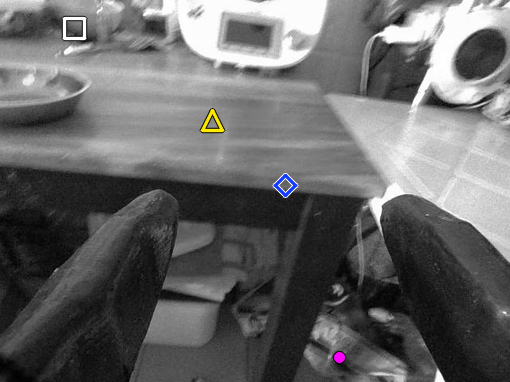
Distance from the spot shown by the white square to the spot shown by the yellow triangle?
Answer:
51.6 centimeters
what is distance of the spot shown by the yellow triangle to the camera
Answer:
40.8 centimeters
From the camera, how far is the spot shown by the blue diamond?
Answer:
31.9 centimeters
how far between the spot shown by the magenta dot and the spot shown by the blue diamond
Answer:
60.4 centimeters
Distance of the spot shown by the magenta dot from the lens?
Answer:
74.4 centimeters
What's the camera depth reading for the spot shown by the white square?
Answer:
69.7 centimeters
